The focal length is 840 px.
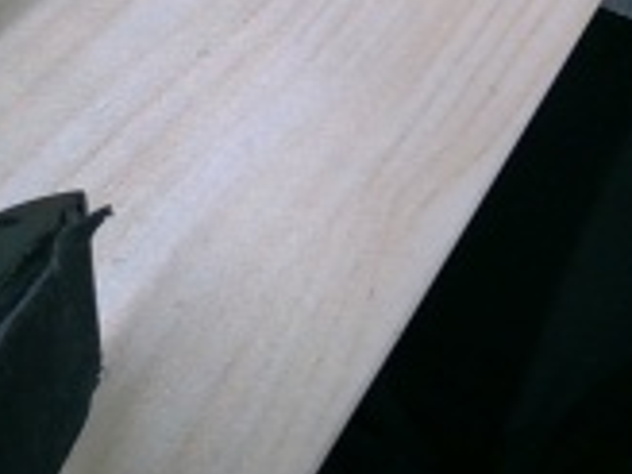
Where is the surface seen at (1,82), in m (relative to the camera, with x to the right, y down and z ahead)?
(-0.049, -0.024, 0.131)

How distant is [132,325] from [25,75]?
45mm

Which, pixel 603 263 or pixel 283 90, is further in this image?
pixel 603 263

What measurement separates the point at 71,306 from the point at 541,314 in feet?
0.656

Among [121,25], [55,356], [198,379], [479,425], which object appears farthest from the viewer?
[479,425]

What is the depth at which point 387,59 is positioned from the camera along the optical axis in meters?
0.145

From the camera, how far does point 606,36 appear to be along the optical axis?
0.293 m

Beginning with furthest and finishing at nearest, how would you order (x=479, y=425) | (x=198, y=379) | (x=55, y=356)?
(x=479, y=425) > (x=198, y=379) > (x=55, y=356)

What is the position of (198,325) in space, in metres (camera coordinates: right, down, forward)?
(-0.017, 0.012, 0.121)

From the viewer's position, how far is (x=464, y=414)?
0.852 feet

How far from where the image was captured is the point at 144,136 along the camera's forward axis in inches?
5.17

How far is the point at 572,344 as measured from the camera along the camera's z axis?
258 millimetres

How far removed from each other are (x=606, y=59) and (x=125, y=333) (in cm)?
22.3

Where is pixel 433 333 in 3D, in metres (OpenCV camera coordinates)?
(0.037, 0.030, 0.265)

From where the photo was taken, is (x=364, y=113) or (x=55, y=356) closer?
(x=55, y=356)

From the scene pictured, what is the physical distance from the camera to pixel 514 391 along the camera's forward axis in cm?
26.0

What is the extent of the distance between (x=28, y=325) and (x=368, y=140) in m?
0.075

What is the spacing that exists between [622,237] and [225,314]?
0.576 feet

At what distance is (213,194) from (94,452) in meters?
0.041

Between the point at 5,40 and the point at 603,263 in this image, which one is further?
the point at 603,263

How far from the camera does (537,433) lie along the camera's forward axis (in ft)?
0.840

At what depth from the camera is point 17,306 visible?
0.074m

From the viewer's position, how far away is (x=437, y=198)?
136 millimetres
